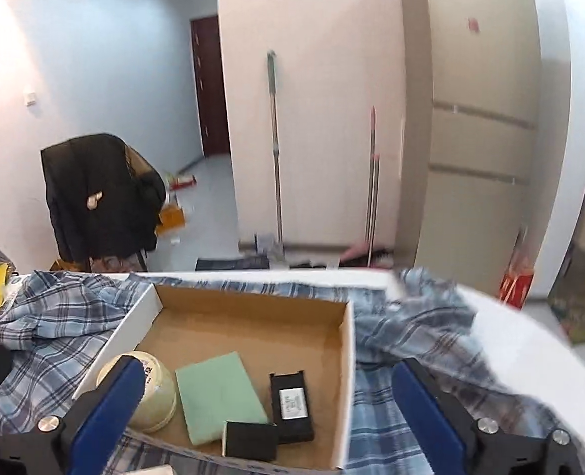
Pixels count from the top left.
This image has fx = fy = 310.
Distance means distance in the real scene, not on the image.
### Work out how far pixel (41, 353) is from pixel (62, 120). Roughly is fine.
About 2160 millimetres.

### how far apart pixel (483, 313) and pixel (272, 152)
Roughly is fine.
About 1454 millimetres.

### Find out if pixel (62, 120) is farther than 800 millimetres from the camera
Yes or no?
Yes.

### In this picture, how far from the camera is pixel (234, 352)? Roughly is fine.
About 304 millimetres.

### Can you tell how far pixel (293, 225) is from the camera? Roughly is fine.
About 1834 millimetres.

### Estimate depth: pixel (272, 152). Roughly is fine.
About 1649 millimetres.

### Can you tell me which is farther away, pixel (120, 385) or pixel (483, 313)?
Pixel (483, 313).

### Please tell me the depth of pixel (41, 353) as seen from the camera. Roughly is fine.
About 278 millimetres.

